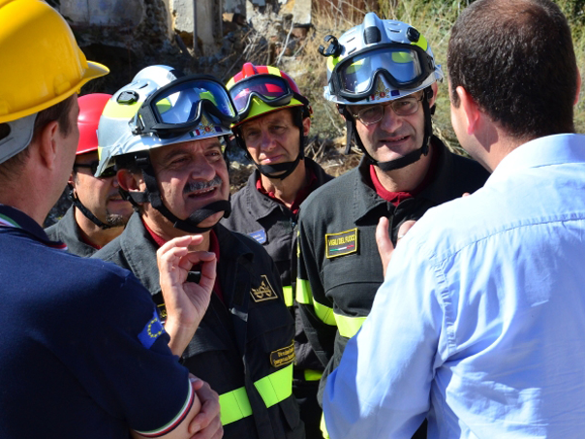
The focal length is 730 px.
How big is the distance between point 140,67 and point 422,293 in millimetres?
12613

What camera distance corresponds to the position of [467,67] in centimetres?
175

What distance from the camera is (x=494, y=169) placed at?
1816 millimetres

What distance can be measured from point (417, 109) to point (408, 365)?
6.16 feet

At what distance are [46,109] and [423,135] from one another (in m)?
2.02

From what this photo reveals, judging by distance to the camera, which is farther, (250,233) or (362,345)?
(250,233)

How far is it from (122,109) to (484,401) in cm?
176

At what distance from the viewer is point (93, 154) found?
364cm

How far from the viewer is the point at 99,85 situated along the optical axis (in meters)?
12.2

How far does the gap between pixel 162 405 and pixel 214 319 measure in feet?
3.19

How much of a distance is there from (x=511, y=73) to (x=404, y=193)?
1.59 m

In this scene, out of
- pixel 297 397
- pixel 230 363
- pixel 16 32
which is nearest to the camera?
pixel 16 32

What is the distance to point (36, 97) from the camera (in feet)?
5.34

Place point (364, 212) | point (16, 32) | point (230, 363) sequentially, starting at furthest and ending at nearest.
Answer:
point (364, 212) > point (230, 363) > point (16, 32)

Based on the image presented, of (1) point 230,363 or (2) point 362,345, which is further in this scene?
(1) point 230,363

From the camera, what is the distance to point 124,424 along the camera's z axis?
1.59m

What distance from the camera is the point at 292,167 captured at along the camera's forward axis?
4.23m

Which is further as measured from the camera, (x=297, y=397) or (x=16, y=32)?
(x=297, y=397)

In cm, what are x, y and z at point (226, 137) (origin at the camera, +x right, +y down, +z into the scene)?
(-26, -33, 287)

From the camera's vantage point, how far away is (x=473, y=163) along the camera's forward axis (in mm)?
3250

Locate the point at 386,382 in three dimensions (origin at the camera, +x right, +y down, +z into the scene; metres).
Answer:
(0.22, 0.39, 1.74)

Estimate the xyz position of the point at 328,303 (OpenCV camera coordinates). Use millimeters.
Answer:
(165, 386, 3339)

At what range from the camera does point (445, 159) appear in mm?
3232
